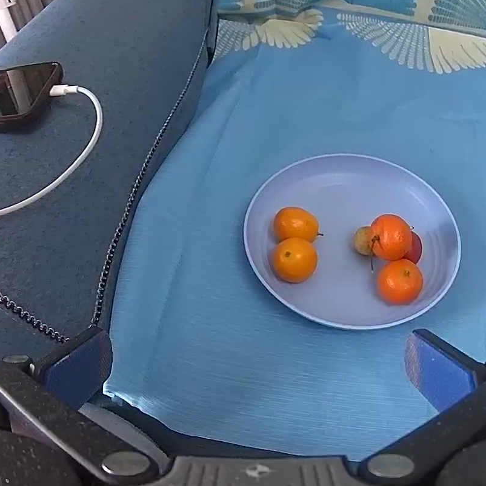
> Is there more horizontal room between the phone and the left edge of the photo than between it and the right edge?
no
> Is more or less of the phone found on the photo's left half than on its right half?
more
